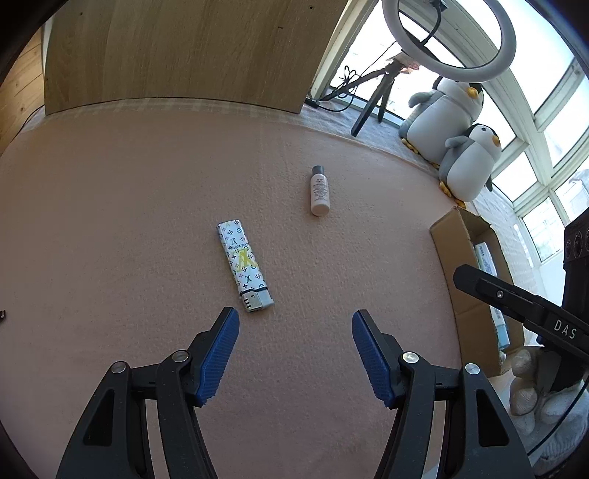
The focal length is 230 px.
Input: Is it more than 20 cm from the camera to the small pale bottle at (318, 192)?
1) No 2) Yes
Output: 2
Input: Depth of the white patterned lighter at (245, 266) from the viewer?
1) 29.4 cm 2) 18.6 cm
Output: 2
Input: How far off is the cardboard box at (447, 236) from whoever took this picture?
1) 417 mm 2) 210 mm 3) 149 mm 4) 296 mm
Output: 4
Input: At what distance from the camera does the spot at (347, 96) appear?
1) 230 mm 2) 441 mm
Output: 2
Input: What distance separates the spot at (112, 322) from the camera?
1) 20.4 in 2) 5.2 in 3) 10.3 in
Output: 2
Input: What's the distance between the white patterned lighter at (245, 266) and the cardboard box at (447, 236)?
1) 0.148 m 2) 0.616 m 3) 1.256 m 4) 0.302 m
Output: 4
